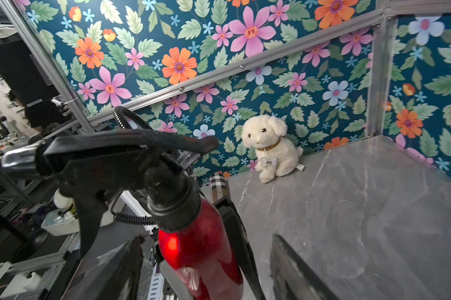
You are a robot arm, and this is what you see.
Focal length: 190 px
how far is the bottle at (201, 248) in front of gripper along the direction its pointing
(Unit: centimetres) 1.6 centimeters
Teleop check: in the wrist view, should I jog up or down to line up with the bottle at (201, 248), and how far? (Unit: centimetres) down by 2.5 centimeters
